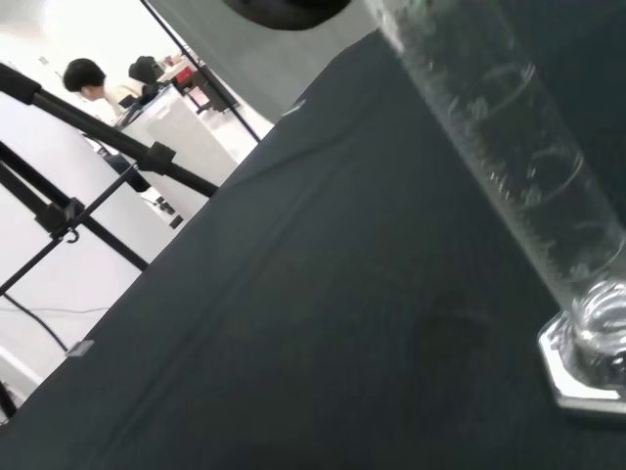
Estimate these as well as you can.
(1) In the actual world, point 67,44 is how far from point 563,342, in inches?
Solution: 294 in
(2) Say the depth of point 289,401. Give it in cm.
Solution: 30 cm
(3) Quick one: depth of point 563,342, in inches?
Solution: 8 in
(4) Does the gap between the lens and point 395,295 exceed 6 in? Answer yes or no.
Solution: Yes
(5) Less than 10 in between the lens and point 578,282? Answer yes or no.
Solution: Yes
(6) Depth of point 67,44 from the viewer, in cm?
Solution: 676 cm
